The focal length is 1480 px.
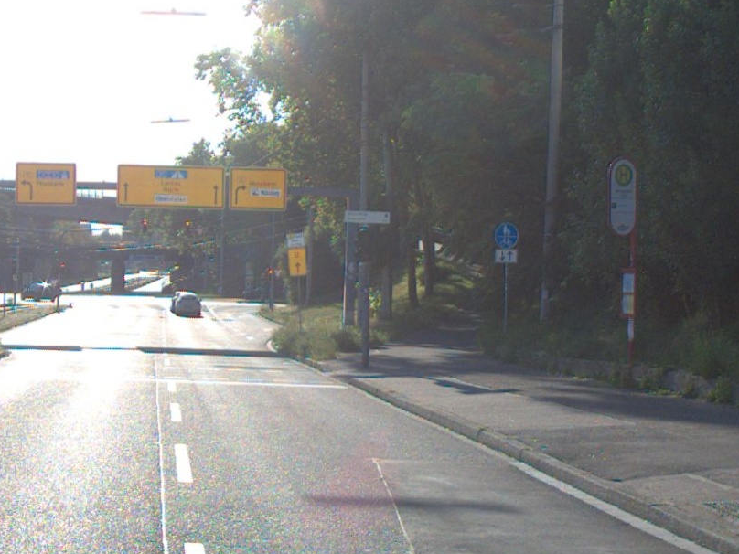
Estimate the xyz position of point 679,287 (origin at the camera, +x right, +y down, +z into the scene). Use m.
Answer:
(5.51, 0.18, 26.79)

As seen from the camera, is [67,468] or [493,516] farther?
[67,468]

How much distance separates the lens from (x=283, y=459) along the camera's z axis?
14.1 m

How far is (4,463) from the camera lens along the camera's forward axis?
12.9 meters

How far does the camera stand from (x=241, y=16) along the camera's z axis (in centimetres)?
6250

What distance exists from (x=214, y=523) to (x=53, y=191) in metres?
52.8

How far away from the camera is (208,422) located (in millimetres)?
17885

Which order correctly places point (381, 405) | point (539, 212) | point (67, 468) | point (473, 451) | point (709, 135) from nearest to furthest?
point (67, 468) → point (473, 451) → point (381, 405) → point (709, 135) → point (539, 212)

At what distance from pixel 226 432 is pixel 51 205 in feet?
151

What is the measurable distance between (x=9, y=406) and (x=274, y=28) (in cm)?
5444

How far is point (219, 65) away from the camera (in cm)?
6399

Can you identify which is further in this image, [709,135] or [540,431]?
[709,135]

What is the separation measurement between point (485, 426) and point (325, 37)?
4451cm

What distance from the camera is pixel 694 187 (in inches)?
975

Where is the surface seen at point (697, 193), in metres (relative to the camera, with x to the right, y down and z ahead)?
(5.43, -1.32, 24.96)

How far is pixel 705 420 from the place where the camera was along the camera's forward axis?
678 inches

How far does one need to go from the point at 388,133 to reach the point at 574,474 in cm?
5353

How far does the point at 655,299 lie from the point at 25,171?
37.8 meters

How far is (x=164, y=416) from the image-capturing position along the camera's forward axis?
18.4 metres

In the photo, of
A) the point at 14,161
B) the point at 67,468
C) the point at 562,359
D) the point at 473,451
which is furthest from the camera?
the point at 14,161

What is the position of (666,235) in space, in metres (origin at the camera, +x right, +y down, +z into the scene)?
(5.09, -0.68, 25.81)

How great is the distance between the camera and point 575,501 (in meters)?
11.9

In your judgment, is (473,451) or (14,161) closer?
(473,451)
